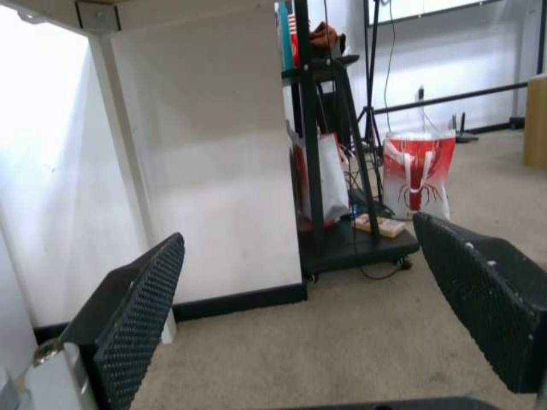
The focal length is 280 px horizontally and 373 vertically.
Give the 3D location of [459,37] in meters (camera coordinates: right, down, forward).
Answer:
(1.811, -1.288, 2.725)

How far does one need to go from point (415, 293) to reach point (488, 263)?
2.920 ft

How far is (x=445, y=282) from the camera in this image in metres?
0.099

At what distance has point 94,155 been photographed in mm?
816

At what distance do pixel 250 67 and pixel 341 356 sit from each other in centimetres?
62.6

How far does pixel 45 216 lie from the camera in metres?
0.853

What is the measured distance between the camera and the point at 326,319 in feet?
2.730

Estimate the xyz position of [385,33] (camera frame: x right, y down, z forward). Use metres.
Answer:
(1.065, -1.300, 2.700)

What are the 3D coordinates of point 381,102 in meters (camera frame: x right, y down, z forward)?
(1.082, -0.830, 2.857)

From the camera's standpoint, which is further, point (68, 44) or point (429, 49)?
point (429, 49)

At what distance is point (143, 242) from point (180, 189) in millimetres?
157

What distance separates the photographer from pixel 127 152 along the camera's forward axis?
0.723 metres

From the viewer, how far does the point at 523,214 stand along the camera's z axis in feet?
3.951

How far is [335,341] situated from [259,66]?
60.4cm

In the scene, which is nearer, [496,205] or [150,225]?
[150,225]

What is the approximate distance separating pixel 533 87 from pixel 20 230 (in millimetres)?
2587

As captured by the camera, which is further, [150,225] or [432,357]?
[150,225]

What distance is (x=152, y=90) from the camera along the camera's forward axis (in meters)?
0.782

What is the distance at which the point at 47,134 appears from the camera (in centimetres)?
79.9

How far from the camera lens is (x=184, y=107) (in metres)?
0.793

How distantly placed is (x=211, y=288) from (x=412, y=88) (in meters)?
2.737

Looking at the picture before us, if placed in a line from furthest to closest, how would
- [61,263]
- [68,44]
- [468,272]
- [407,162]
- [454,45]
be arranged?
[454,45] → [407,162] → [61,263] → [68,44] → [468,272]

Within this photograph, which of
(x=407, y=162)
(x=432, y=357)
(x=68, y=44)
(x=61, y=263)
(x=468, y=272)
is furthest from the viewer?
(x=407, y=162)
